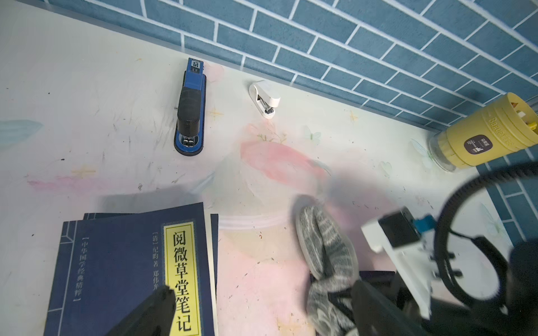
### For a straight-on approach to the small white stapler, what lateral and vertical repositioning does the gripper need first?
Right: 6 millimetres, up: 59 millimetres

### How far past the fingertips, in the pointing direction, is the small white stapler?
About 293 millimetres

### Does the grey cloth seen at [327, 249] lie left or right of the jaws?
Right

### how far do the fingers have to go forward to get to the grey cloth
About 138 millimetres

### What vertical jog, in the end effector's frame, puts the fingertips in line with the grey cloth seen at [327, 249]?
Down: 120 millimetres

